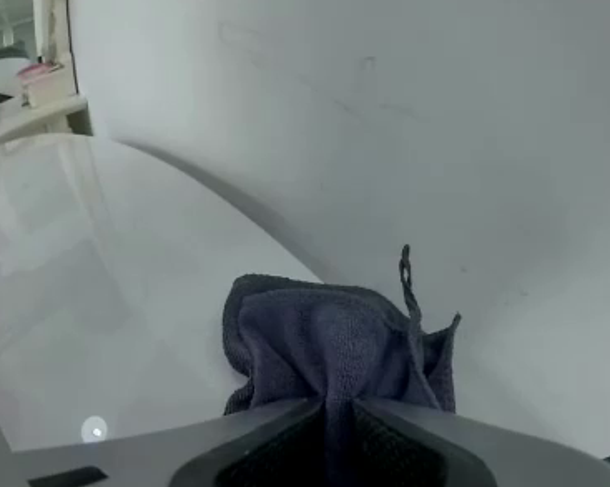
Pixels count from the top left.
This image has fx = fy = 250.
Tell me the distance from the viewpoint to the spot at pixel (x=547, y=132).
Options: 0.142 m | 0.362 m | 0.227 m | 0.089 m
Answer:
0.089 m
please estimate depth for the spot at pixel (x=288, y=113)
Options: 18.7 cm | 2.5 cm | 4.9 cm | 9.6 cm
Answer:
18.7 cm
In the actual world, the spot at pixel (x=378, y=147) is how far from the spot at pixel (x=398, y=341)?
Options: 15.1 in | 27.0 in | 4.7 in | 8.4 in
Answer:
4.7 in
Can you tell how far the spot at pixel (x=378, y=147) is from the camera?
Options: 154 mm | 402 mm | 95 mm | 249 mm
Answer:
154 mm
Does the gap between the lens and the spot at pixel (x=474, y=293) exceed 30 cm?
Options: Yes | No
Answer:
No
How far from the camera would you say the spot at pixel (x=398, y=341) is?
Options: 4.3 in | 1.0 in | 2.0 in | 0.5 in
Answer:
4.3 in
